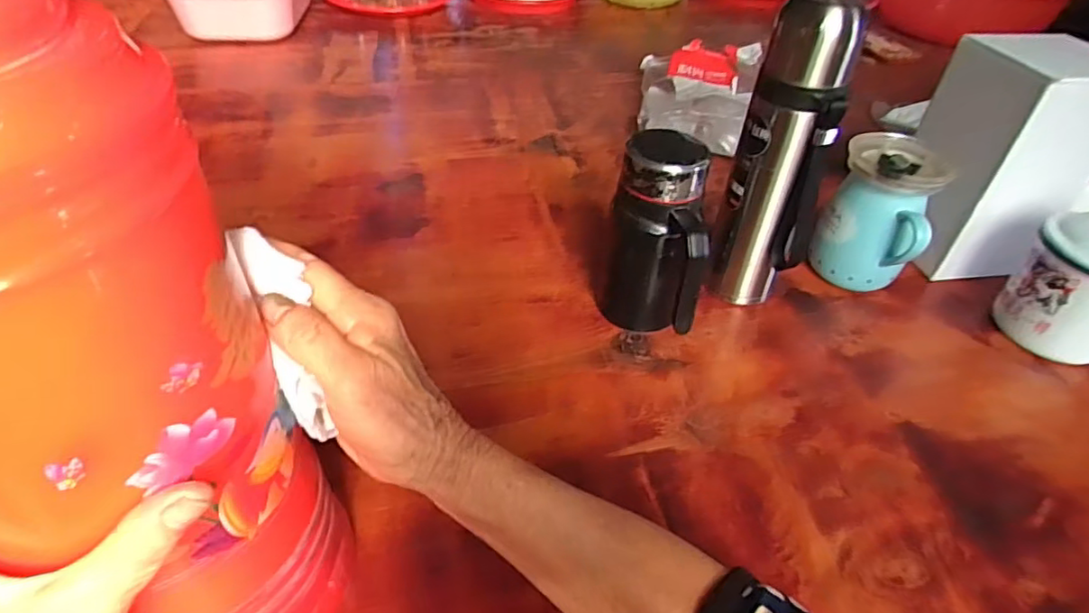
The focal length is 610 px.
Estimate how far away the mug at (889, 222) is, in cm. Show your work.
Endpoints: (909, 135), (848, 290)
True span ≈ 15.3 cm
Apparent span = √((909 - 848)² + (290 - 135)²) = 167 px
Depth = focal length × true span / apparent span = 610 × 15.3 / 167 = 55.9 cm
